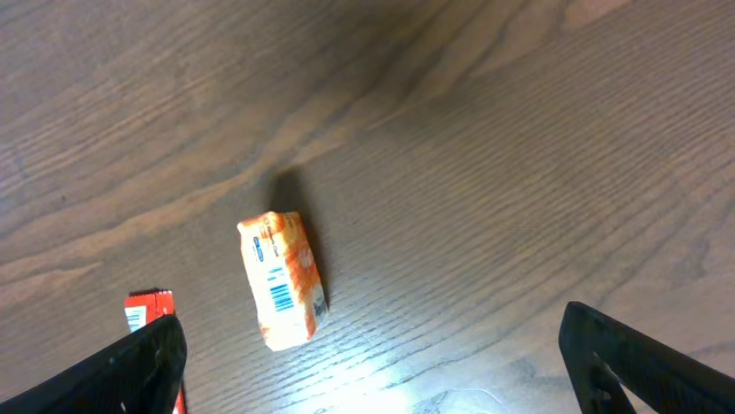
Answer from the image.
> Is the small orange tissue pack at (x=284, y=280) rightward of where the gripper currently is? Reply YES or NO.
NO
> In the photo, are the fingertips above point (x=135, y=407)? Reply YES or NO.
YES
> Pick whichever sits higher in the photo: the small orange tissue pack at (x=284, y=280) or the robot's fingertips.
the small orange tissue pack at (x=284, y=280)
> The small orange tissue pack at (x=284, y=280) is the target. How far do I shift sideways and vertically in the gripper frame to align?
4.5 cm left and 5.1 cm down
